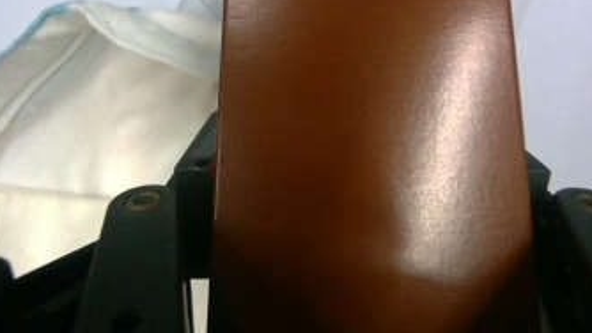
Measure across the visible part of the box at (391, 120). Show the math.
Actual size ≈ 5.8 cm
Opposite edges: (220, 120), (521, 120)
Size in pixels = 521 - 220 = 301 px
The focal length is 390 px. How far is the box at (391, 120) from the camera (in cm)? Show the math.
Depth = focal length * actual size / size in pixels = 390 * 5.8 / 301 = 7.5 cm
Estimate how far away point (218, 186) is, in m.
0.07
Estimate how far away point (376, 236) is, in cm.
7.0
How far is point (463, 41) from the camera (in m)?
0.07
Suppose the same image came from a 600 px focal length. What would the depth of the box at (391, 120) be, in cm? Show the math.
Depth = focal length * actual size / size in pixels = 600 * 5.8 / 301 = 11.6 cm
